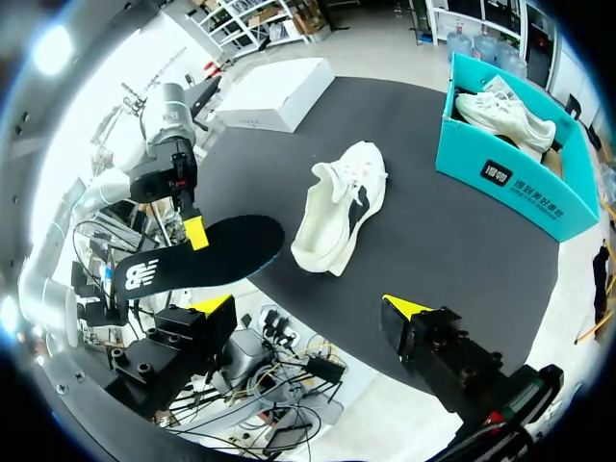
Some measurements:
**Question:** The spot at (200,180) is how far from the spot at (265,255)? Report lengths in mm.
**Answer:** 608 mm

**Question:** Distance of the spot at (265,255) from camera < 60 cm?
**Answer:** yes

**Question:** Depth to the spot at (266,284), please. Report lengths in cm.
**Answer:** 45.0 cm

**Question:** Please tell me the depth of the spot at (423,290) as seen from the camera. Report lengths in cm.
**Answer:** 31.6 cm

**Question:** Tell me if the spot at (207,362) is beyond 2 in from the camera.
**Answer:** yes

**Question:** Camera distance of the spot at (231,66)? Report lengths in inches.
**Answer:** 134.3 in

